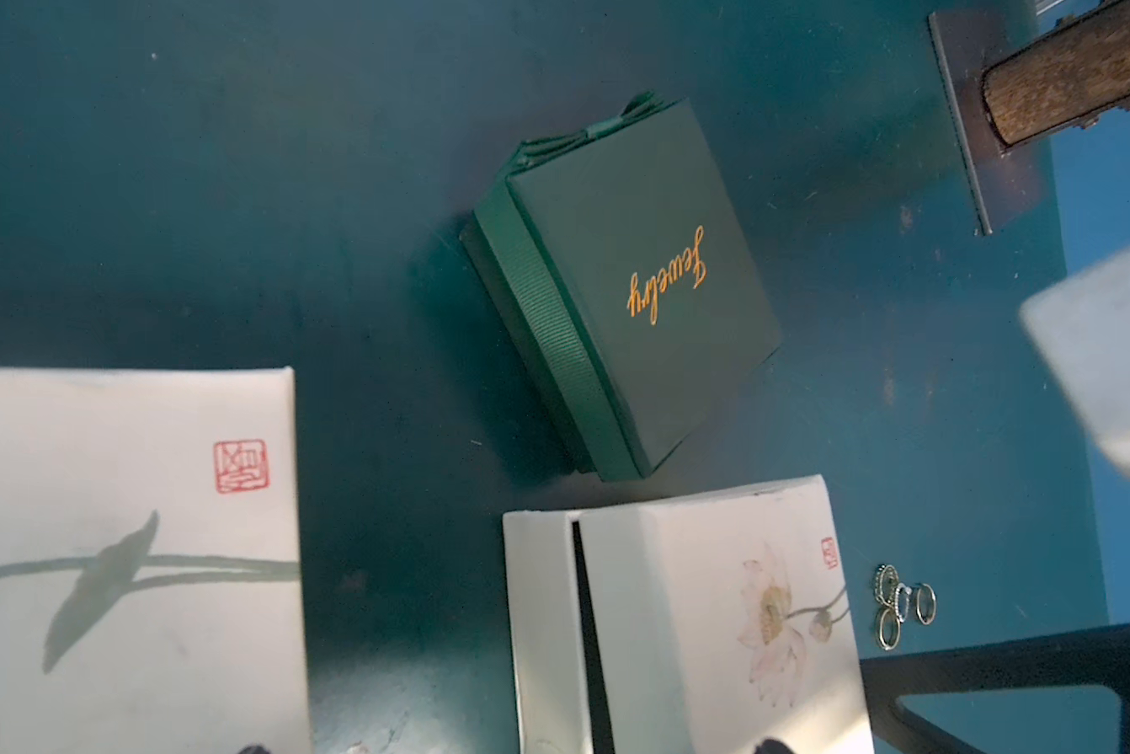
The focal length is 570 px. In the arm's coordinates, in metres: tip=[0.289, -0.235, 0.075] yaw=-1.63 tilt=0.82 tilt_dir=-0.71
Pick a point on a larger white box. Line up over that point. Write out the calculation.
Larger white box: at (8, 603)
Spot straight below the gripper: (384, 662)
Gap right in the image ≈ -0.071 m
Gap up in the image ≈ 0.024 m
Image right, in the arm's axes = (cos(yaw), sin(yaw)) = (cos(-1.63), sin(-1.63)) = (-0.059, -0.998)
Image up, in the arm's axes = (-sin(yaw), cos(yaw)) = (0.998, -0.059)
Move = gap right × image right + gap up × image up = -0.071 × (-0.059, -0.998) + 0.024 × (0.998, -0.059) = (0.028, 0.069) m
Goal = tip + move = (0.289, -0.235) + (0.028, 0.069) = (0.317, -0.166) m
Length of the move = √(0.028² + 0.069²) = 0.074 m
Lined up already (within 0.02 m)? 0.074 ≥ 0.02, so no
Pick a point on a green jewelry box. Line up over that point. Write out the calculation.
Green jewelry box: at (603, 241)
Spot straight below the gripper: (384, 662)
Gap right in the image ≈ 0.045 m
Gap up in the image ≈ 0.104 m
Image right, in the arm's axes = (cos(yaw), sin(yaw)) = (cos(-1.63), sin(-1.63)) = (-0.059, -0.998)
Image up, in the arm's axes = (-sin(yaw), cos(yaw)) = (0.998, -0.059)
Move = gap right × image right + gap up × image up = 0.045 × (-0.059, -0.998) + 0.104 × (0.998, -0.059) = (0.101, -0.051) m
Goal = tip + move = (0.289, -0.235) + (0.101, -0.051) = (0.390, -0.286) m
Length of the move = √(0.101² + (-0.051)²) = 0.113 m
Lined up already (within 0.02 m)? 0.113 ≥ 0.02, so no
